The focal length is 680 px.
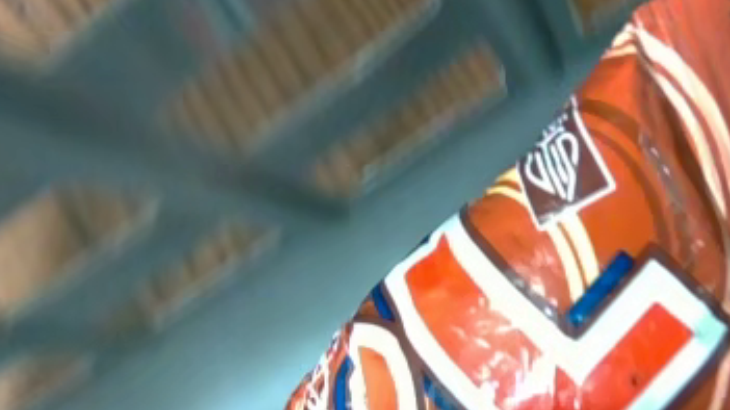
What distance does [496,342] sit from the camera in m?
0.08

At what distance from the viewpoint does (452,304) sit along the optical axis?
0.08 m

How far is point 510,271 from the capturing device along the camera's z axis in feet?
0.26

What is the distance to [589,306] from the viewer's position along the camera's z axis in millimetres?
75

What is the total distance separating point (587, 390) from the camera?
74 mm

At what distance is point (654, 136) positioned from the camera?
76 millimetres

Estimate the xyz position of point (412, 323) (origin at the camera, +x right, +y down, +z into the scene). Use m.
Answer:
(0.006, 0.015, 0.085)

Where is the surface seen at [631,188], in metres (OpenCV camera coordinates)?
(0.031, -0.002, 0.076)

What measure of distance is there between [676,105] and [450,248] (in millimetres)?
32

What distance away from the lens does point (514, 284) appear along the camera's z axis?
79mm

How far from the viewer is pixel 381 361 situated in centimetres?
8.7

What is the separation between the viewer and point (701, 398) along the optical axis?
71 mm

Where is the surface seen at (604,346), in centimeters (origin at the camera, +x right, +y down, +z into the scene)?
(2.7, 1.6, 7.4)
